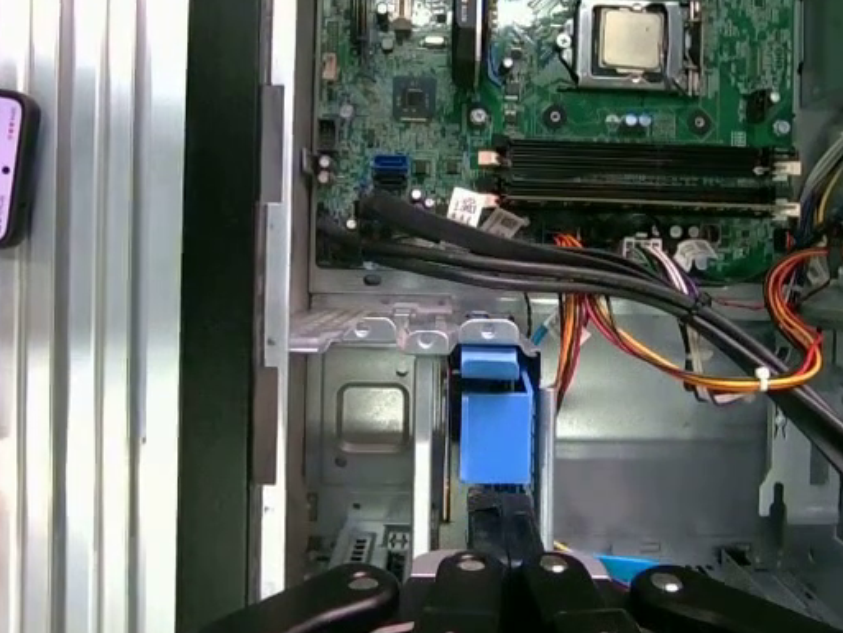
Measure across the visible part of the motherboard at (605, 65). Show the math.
True span ≈ 24.4 cm
Endpoints: (320, 59), (794, 69)
Span in pixels = √((794 - 320)² + (69 - 59)²) = 474 px
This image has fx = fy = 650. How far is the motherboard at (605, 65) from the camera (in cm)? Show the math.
Depth = focal length · true span / span in pixels = 650 · 24.4 / 474 = 33.5 cm
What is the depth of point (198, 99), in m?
0.169
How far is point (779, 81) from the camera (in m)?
0.336
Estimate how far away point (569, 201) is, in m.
0.302
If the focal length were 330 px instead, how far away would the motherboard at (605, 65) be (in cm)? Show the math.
Depth = focal length · true span / span in pixels = 330 · 24.4 / 474 = 17.0 cm
